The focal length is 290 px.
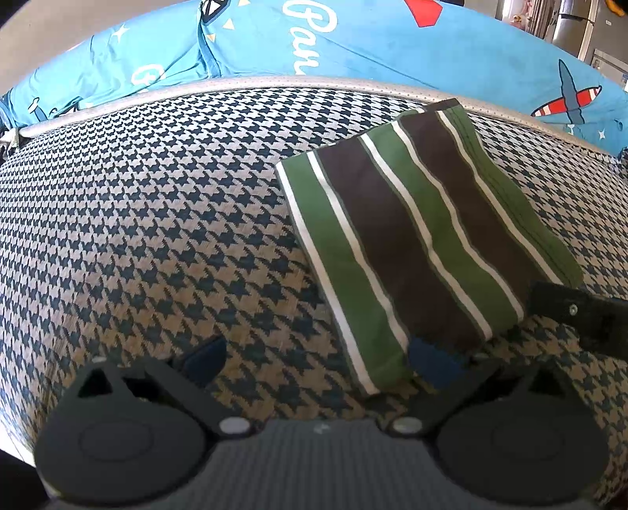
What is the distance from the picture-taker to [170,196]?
0.812 feet

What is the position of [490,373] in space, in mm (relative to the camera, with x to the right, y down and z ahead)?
(53, 32, 76)

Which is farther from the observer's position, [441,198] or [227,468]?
[441,198]

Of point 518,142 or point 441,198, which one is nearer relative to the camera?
point 441,198

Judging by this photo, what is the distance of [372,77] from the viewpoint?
0.372 metres

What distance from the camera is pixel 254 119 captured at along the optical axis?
0.311m

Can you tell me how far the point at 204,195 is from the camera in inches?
9.78

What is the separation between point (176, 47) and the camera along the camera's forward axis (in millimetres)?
339

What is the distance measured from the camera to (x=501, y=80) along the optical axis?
333 mm

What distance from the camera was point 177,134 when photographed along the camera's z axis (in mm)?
304

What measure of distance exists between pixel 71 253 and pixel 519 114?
2.114 feet

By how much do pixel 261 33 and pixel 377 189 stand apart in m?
0.355

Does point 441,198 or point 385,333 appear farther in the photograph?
point 441,198

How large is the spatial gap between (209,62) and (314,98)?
0.660 feet

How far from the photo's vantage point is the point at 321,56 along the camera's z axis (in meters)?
0.358

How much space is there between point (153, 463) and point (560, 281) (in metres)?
0.236

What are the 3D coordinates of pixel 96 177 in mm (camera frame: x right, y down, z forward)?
(-282, -118, 275)

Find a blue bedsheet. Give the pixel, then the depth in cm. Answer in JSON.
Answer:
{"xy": [353, 42], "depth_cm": 33.8}
